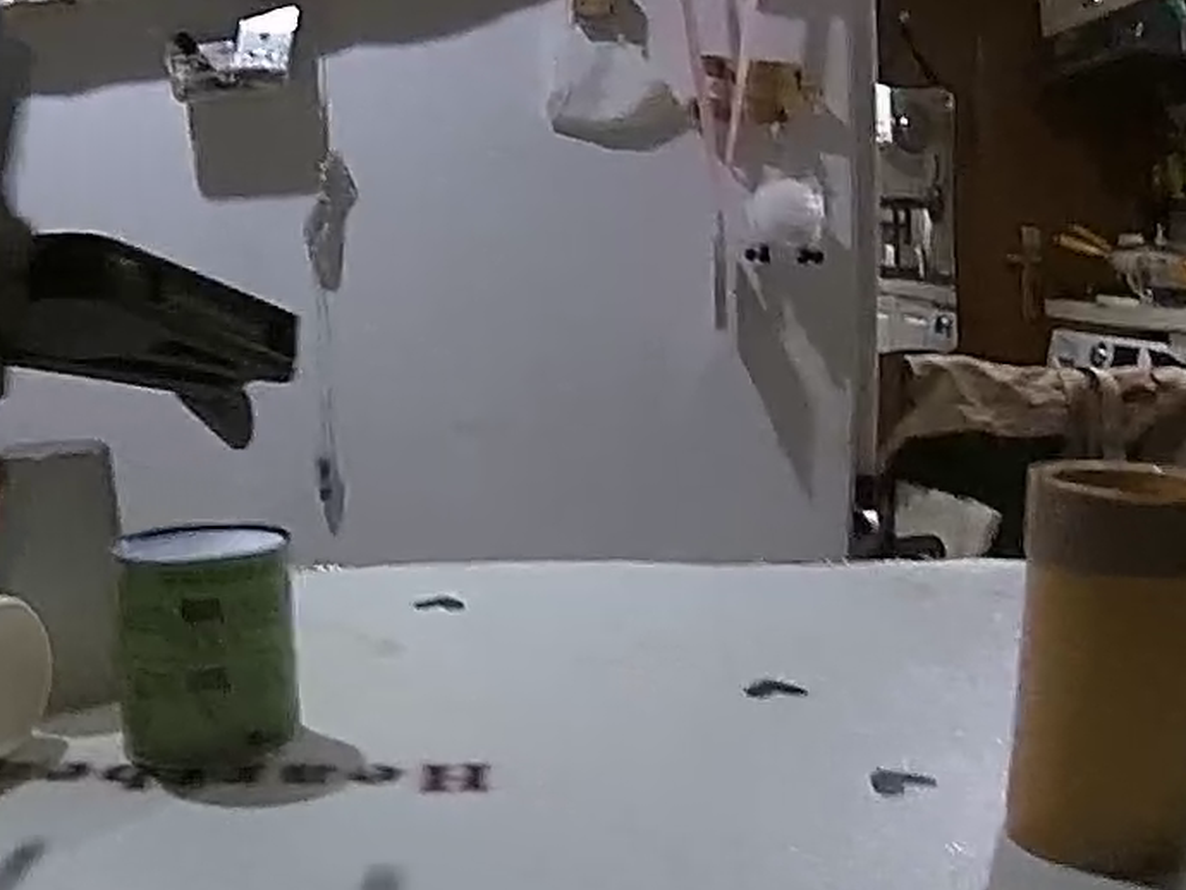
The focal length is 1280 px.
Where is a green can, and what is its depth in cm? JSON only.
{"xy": [207, 622], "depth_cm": 46.1}
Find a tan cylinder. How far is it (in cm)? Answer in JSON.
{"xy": [1133, 554], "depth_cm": 34.5}
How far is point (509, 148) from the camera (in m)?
1.308
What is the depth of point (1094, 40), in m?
2.825
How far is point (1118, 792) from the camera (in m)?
0.365
